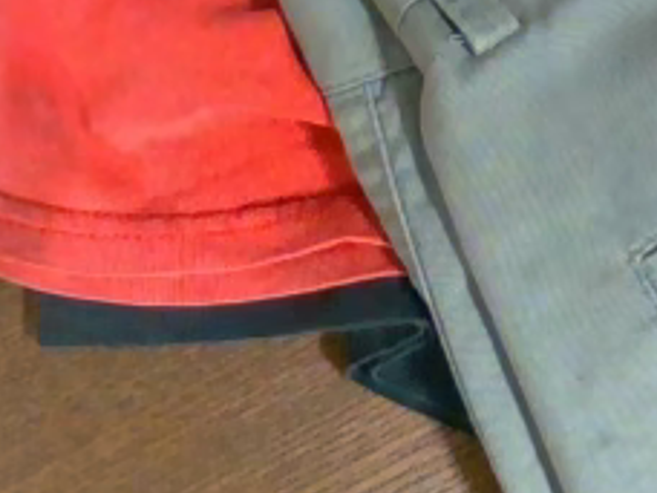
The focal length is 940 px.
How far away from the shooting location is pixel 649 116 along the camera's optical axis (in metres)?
0.199

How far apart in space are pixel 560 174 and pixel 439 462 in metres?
0.075

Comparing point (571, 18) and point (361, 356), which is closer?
point (571, 18)

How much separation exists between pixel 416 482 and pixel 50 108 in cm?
12.4

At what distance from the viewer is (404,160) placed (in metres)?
0.204

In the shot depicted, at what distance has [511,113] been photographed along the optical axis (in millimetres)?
196

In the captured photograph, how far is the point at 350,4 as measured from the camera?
0.206 metres

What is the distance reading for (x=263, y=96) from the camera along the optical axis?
21.1 cm

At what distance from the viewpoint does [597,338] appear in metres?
0.201

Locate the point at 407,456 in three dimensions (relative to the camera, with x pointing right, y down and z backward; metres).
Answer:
(0.018, 0.051, -0.226)

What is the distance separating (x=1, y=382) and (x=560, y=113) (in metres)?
0.140

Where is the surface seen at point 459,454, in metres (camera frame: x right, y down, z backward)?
(0.031, 0.050, -0.227)

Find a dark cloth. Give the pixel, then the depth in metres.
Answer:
(226, 321), 0.218 metres

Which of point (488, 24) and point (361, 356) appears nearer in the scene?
point (488, 24)

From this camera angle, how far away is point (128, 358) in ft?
0.726

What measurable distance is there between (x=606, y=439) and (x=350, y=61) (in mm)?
97

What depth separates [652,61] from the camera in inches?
7.82

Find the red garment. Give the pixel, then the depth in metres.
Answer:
[125,41], 0.214 metres
